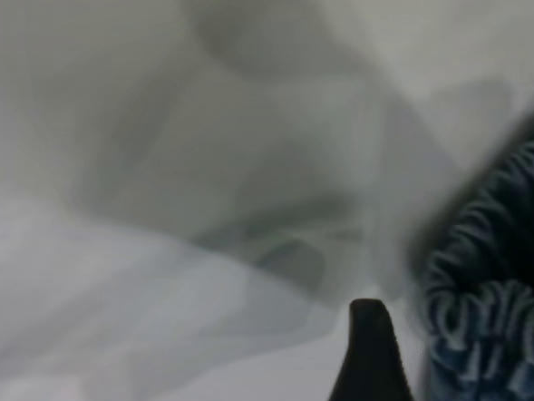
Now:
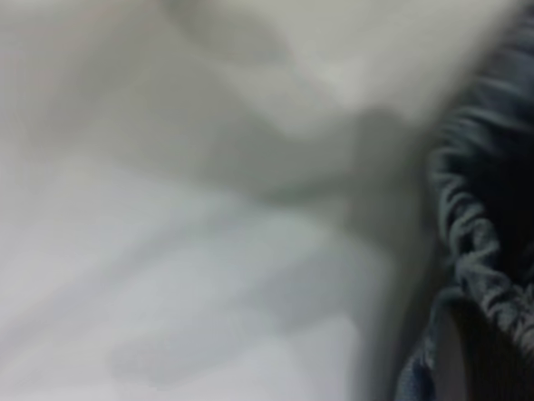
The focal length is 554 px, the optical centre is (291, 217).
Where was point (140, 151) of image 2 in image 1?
[305, 40]
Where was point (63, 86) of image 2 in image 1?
out of view
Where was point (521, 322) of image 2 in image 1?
on the gripper
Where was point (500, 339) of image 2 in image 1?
on the gripper
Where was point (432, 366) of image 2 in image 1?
on the gripper
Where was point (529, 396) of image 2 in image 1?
on the gripper
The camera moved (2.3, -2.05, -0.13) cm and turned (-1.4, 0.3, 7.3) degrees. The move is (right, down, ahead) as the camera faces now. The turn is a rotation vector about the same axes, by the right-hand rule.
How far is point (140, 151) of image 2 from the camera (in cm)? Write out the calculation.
Match in image 1: (305, 40)
Lens distortion: small
Without the rotation = (305, 40) rotated by (1.4, -0.3, -7.3) degrees = (279, 25)
Disparity in x = 279 - 140 = 139 px
Pixels from centre = 279 - 291 = -12 px
Depth = (focal length * move right - pixels from centre * move ahead) / disparity = (554 * 2.3 - (-12) * (-0.13)) / 139 = (1274.2 - 1.56) / 139 = 1272.64 / 139 = 9.2 cm
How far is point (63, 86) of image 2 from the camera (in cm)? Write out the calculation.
Match in image 1: out of view, so can't triangulate
Estimated depth ~ 8.1 cm
